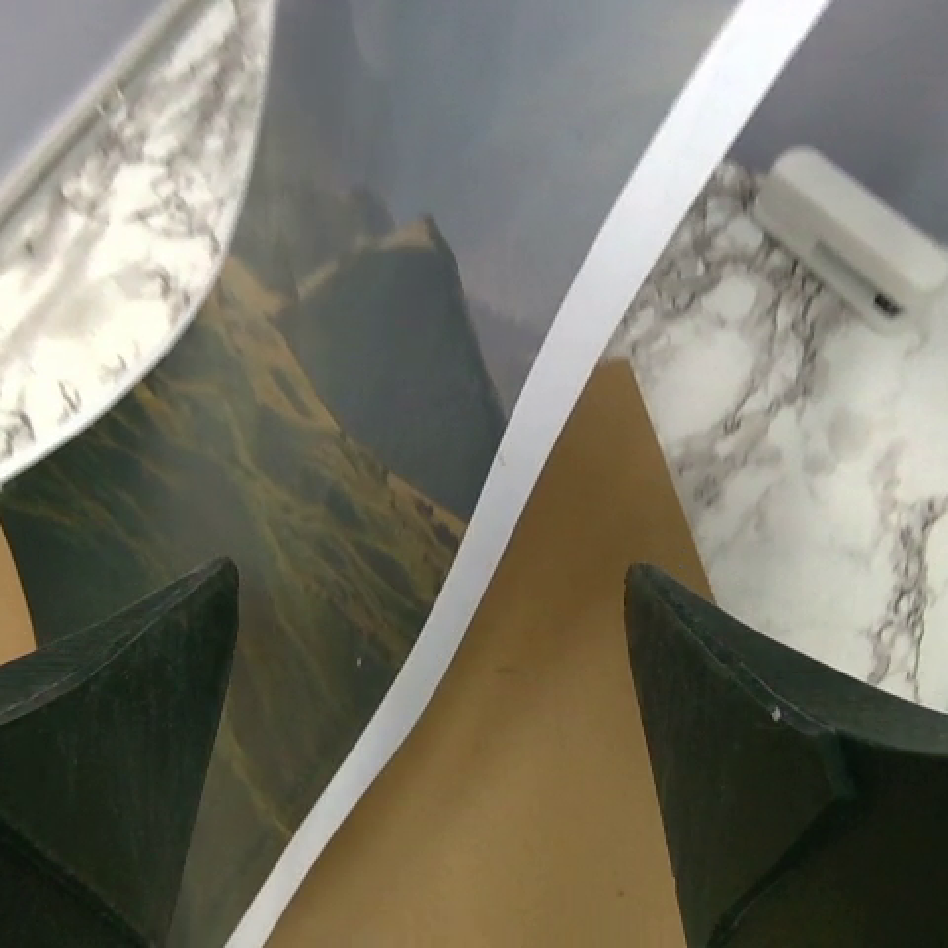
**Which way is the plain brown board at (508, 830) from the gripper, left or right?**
Going by the photo, right.

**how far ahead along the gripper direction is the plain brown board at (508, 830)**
Something like 13 mm.

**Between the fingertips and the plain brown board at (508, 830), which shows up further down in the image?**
The plain brown board at (508, 830) is further down in the image.

